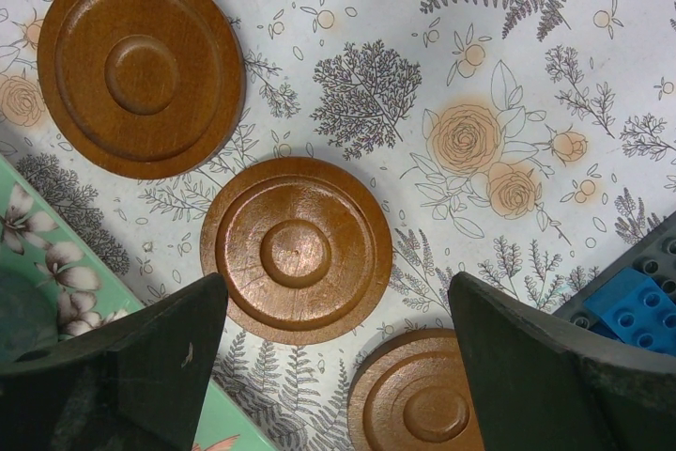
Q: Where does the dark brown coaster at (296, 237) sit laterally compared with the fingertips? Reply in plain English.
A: Approximately 2.4cm to the left.
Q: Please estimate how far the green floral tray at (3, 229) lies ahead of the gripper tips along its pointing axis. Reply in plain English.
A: 7.2cm ahead.
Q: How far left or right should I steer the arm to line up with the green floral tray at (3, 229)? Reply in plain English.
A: About 20.0cm to the left, I think.
